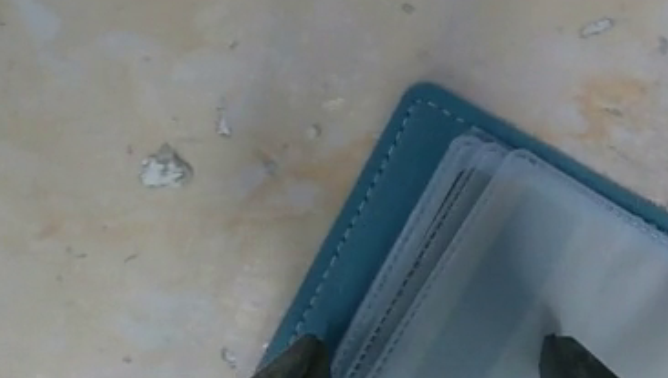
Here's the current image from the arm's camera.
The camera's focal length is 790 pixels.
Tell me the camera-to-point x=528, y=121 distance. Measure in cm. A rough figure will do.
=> 15 centimetres.
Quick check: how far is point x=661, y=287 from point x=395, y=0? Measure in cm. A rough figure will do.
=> 8 centimetres.
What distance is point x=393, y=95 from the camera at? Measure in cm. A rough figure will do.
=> 15 centimetres.
